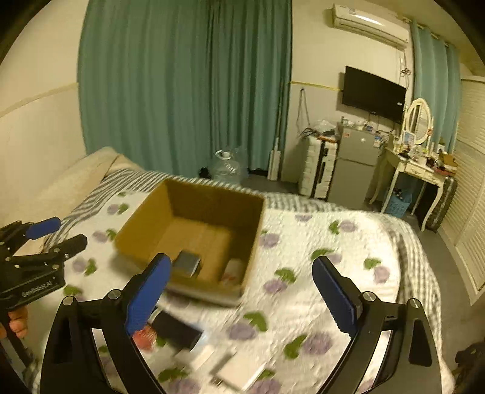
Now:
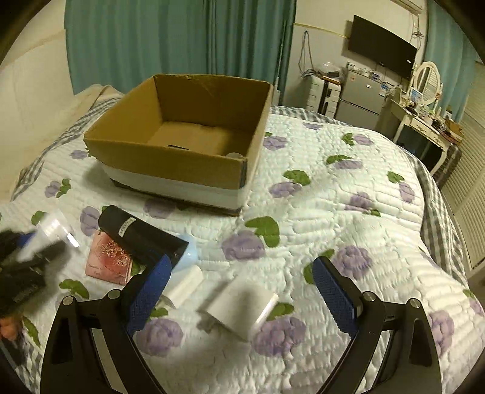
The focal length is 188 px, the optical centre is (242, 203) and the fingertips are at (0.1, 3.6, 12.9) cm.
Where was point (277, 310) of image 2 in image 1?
[264, 374]
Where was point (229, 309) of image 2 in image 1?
[231, 373]
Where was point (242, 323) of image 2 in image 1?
[240, 381]
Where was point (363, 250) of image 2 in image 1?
[327, 335]
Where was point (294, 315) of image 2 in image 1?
[274, 377]
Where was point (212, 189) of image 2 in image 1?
[219, 297]
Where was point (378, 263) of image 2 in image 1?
[336, 345]
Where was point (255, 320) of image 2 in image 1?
[249, 380]
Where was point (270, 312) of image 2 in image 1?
[259, 375]
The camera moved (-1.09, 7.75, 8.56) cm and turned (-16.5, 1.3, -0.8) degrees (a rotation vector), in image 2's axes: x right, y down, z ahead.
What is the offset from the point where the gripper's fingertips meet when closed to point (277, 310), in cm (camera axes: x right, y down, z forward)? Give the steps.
Match in image 1: (264, 374)
Lens distortion: too large to triangulate
Depth by eye ≈ 15.7 cm
Right of the camera ≈ 3.4 cm
Down from the camera ≈ 10.3 cm
From the fingertips = (right, down, depth) - fingertips = (3.4, 10.3, 15.7) - (0.1, 3.6, 12.9) = (3.3, 6.7, 2.8) cm
Between the fingers? no
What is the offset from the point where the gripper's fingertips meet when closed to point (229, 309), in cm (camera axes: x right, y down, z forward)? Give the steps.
Match in image 1: (231, 373)
Lens distortion: too large to triangulate
Depth by eye ≈ 14.8 cm
Right of the camera ≈ -1.2 cm
Down from the camera ≈ 9.5 cm
From the fingertips = (right, down, depth) - fingertips = (-1.2, 9.5, 14.8) - (0.1, 3.6, 12.9) = (-1.3, 5.9, 1.9) cm
Between the fingers? no
